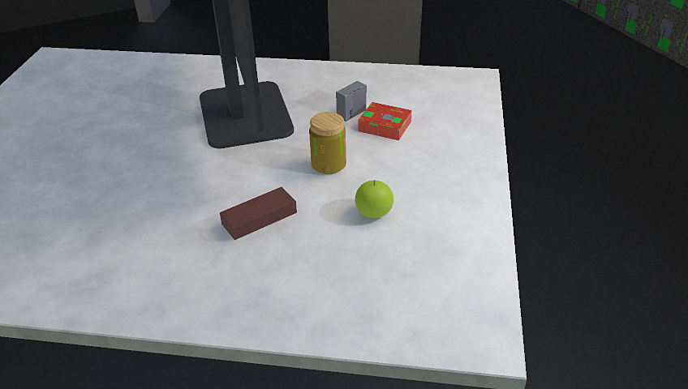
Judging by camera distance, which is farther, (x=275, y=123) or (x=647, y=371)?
(x=647, y=371)

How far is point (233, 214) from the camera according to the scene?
1.063 meters

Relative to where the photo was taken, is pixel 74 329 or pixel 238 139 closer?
pixel 74 329

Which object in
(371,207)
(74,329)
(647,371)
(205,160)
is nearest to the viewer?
(74,329)

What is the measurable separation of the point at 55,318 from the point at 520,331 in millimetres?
656

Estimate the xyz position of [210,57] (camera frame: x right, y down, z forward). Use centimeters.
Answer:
(-31.7, -32.6, 155.0)

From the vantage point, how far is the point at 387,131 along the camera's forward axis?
126.1 cm

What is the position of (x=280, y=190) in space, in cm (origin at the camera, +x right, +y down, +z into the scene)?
(-10.8, -0.6, 110.8)

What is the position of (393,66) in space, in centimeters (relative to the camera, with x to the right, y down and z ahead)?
(11.4, -29.2, 149.4)

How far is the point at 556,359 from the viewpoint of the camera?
6.511 feet

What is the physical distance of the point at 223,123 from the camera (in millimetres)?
1305

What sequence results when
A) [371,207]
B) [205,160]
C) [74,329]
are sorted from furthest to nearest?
[205,160] → [371,207] → [74,329]

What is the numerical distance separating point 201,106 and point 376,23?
1.274m

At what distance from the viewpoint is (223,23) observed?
3.896 feet

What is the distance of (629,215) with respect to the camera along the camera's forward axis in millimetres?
2490

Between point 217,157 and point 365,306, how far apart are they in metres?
0.460

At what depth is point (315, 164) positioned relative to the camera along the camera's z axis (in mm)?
1175

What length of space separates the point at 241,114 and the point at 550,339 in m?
1.279

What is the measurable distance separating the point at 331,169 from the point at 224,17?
0.337 metres

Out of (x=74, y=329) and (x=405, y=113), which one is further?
(x=405, y=113)

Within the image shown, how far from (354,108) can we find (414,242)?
386 mm

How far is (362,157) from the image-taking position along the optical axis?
4.011ft

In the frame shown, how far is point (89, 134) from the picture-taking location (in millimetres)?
1303
